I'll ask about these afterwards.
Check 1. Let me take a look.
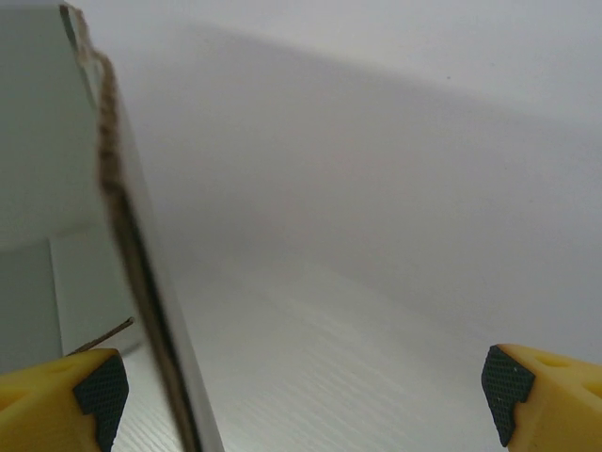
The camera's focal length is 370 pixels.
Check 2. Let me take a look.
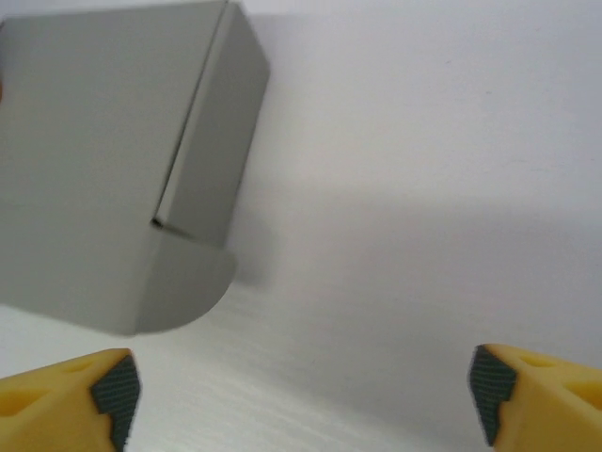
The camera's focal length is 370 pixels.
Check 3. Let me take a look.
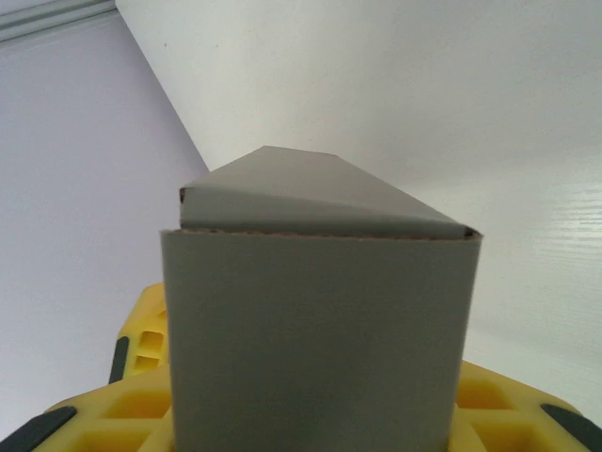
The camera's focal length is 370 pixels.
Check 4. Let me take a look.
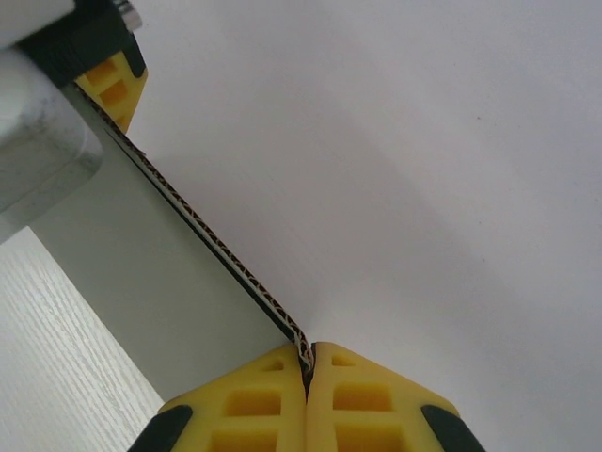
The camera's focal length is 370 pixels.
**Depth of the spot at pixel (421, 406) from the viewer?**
about 6.2 cm

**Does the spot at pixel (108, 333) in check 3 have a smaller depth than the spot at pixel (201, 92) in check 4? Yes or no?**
no

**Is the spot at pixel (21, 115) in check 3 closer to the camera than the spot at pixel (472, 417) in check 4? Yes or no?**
no

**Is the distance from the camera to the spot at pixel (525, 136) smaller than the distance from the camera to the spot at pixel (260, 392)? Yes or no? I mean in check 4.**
no

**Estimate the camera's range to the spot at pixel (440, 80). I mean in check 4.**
about 25.4 cm

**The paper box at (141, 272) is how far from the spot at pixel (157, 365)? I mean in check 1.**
about 6.3 cm

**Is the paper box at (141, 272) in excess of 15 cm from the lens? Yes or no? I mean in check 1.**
yes

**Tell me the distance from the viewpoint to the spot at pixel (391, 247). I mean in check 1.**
about 21.0 cm

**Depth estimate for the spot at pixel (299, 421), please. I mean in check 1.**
about 19.0 cm

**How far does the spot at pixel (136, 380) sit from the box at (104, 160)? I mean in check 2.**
about 8.2 cm

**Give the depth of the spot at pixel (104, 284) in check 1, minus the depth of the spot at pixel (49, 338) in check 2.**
6.7 cm

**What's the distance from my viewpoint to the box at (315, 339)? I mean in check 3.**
about 5.0 cm

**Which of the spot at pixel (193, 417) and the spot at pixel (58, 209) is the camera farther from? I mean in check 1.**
the spot at pixel (58, 209)

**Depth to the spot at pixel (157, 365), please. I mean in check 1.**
about 22.0 cm

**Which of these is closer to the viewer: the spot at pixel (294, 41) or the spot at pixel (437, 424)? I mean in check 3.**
the spot at pixel (437, 424)

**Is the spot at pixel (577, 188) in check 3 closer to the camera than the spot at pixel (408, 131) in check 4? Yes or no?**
yes

